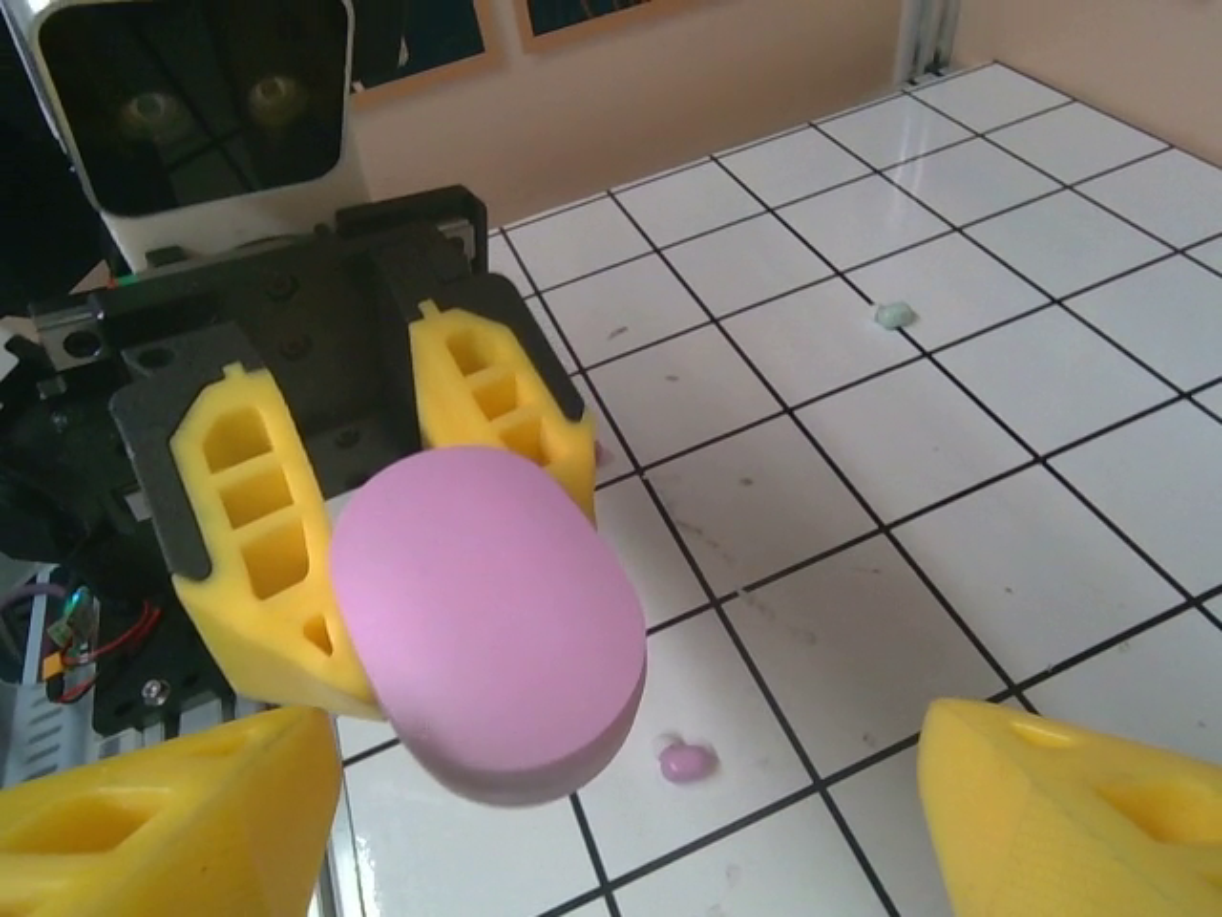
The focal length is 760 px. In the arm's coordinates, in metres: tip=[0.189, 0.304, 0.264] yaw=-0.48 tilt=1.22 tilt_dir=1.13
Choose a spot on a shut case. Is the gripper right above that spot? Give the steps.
Shut case: pixel (487, 639)
Where the gripper would land: below the picture
Gap right in the picture ≈ -0.019 m
Gap up in the picture ≈ 0.015 m
Picture right, in the arm's axes = (cos(yaw), sin(yaw)) = (cos(-0.48), sin(-0.48)) = (0.887, -0.462)
Picture up, in the arm's axes = (-sin(yaw), cos(yaw)) = (0.462, 0.887)
Move = gap right × picture right + gap up × picture up = -0.019 × (0.887, -0.462) + 0.015 × (0.462, 0.887) = (-0.010, 0.022) m
Target = tip + move = (0.189, 0.304) + (-0.010, 0.022) = (0.179, 0.326) m
Length of the move = √((-0.010)² + 0.022²) = 0.024 m
Lined up (within 0.02 m)? 0.024 ≥ 0.02, so no
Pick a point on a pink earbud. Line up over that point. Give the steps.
Pink earbud: pixel (686, 761)
Where the gripper would land: below the picture
Gap right in the picture ≈ -0.001 m
Gap up in the picture ≈ 0.092 m
Picture right, in the arm's axes = (cos(yaw), sin(yaw)) = (cos(-0.48), sin(-0.48)) = (0.887, -0.462)
Picture up, in the arm's axes = (-sin(yaw), cos(yaw)) = (0.462, 0.887)
Move = gap right × picture right + gap up × picture up = -0.001 × (0.887, -0.462) + 0.092 × (0.462, 0.887) = (0.042, 0.082) m
Target = tip + move = (0.189, 0.304) + (0.042, 0.082) = (0.231, 0.386) m
Length of the move = √(0.042² + 0.082²) = 0.092 m
Lined up already (within 0.02 m)? 0.092 ≥ 0.02, so no
